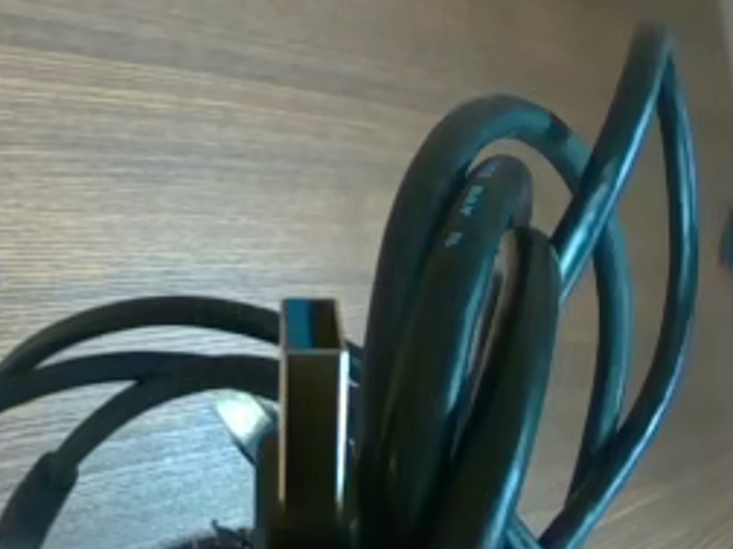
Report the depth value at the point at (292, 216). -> 46.1 cm
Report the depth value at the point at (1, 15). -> 36.3 cm
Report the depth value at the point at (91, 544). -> 35.7 cm
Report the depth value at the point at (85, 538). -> 35.5 cm
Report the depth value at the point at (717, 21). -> 91.6 cm
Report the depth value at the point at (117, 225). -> 38.7 cm
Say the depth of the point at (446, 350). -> 8.3 cm
